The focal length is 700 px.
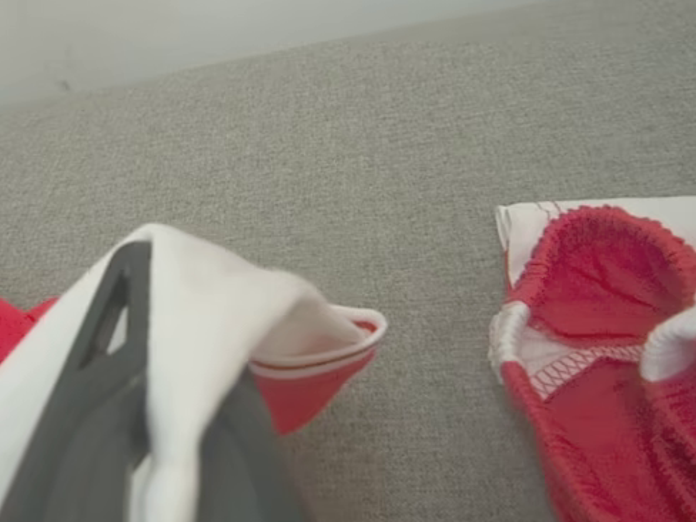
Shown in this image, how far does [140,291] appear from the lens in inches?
3.42

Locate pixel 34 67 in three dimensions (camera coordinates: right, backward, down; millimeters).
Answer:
(-251, -522, -156)

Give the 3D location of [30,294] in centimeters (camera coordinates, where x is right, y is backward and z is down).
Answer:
(-12.1, -25.3, 1.4)

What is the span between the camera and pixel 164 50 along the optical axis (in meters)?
0.519

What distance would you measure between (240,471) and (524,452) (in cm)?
14.9

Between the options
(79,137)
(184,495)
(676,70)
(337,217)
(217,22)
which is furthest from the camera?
(217,22)

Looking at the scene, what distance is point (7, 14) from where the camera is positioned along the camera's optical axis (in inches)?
19.01

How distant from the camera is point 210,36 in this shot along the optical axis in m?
0.512

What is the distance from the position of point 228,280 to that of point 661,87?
0.826ft

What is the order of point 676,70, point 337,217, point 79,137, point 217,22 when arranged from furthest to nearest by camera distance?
point 217,22
point 79,137
point 676,70
point 337,217

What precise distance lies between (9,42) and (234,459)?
0.537 m

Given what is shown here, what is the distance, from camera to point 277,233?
262 millimetres

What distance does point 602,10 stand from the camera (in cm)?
34.7

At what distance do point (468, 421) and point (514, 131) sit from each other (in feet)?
0.407

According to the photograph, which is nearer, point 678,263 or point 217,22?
point 678,263

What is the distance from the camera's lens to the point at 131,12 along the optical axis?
491 mm

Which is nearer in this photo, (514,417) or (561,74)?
(514,417)

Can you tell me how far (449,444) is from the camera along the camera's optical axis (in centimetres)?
20.5

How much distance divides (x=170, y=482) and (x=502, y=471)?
0.487 ft

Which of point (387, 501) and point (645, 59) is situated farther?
point (645, 59)

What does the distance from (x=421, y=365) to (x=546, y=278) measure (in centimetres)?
4.4

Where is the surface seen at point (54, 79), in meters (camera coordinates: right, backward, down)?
(-0.237, -0.530, -0.148)

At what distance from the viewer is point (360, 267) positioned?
24.6 centimetres
